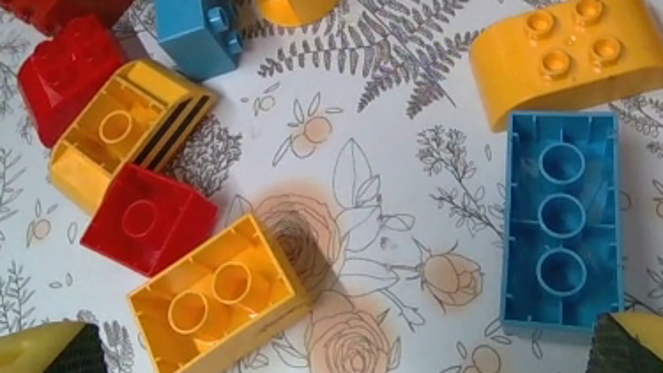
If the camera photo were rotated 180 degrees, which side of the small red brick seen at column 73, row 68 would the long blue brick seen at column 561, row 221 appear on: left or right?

left

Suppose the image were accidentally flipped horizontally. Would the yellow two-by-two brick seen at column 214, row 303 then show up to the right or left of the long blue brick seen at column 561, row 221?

right

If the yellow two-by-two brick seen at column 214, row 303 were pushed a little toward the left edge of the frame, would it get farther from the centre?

yes

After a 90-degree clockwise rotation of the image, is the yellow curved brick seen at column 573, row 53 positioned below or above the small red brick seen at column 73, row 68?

below

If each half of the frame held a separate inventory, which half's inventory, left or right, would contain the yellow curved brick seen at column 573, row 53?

right

